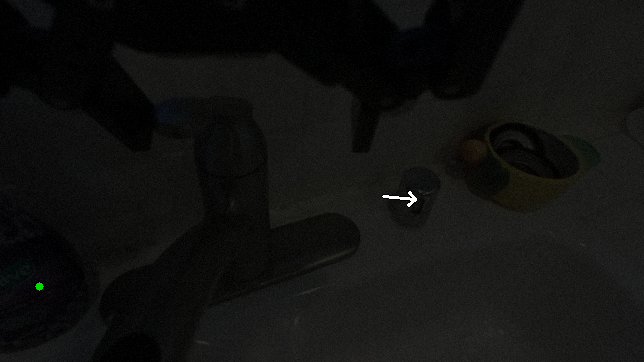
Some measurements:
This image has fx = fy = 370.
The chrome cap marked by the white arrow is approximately 4.1 cm in width.
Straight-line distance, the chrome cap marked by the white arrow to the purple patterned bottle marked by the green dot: 33.1 cm.
